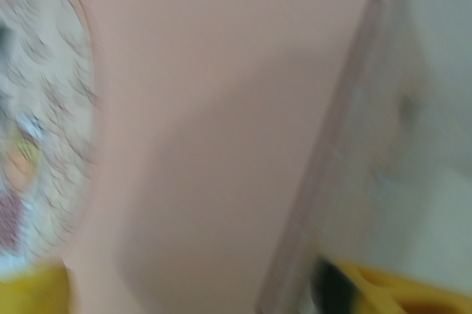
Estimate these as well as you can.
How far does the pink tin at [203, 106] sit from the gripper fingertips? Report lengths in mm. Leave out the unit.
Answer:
45
